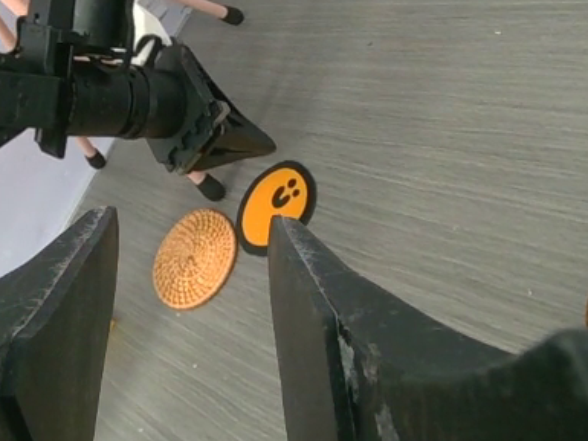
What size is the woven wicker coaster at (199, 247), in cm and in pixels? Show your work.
Physical size: about 9.8 cm
Edge pixels: (164, 303), (224, 216)
Size in pixels = sqrt((224 - 164)^2 + (303 - 216)^2) = 106 px
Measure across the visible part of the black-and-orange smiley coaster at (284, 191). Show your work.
Physical size: about 8.4 cm
Edge pixels: (239, 234), (311, 176)
Size in pixels = sqrt((311 - 239)^2 + (234 - 176)^2) = 92 px
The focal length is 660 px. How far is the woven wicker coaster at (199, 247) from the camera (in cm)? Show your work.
Depth = focal length * physical size / size in pixels = 660 * 9.8 / 106 = 61.0 cm
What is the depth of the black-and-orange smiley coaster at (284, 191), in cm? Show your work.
Depth = focal length * physical size / size in pixels = 660 * 8.4 / 92 = 60.3 cm
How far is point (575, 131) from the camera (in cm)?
43.9
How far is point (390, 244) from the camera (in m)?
0.49
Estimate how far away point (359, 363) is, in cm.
6.6
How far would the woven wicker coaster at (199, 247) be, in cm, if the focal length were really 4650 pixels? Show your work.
Depth = focal length * physical size / size in pixels = 4650 * 9.8 / 106 = 429.9 cm
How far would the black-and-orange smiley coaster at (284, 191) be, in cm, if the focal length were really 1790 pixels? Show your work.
Depth = focal length * physical size / size in pixels = 1790 * 8.4 / 92 = 163.4 cm
